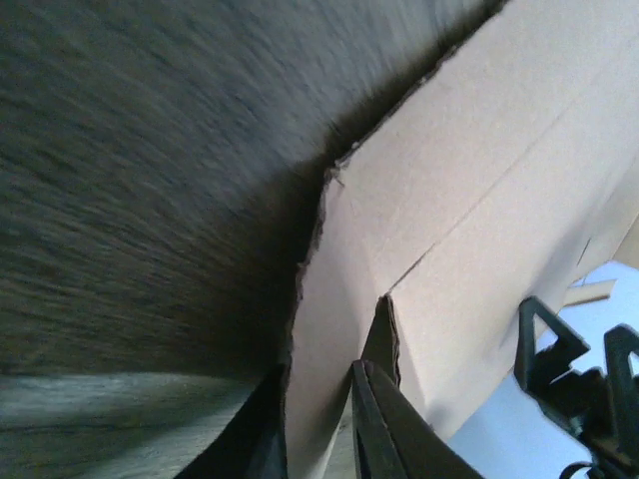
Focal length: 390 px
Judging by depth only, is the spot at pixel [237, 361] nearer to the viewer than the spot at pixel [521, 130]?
yes
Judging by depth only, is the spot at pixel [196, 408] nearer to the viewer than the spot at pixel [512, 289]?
yes
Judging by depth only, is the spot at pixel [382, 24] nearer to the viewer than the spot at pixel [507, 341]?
yes
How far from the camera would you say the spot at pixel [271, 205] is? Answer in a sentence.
I'd say 2.4 inches.
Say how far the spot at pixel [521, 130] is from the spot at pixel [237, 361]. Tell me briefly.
Estimated: 4.1 inches.
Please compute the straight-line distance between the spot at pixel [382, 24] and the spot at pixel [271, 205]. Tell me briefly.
Just about 1.2 inches.
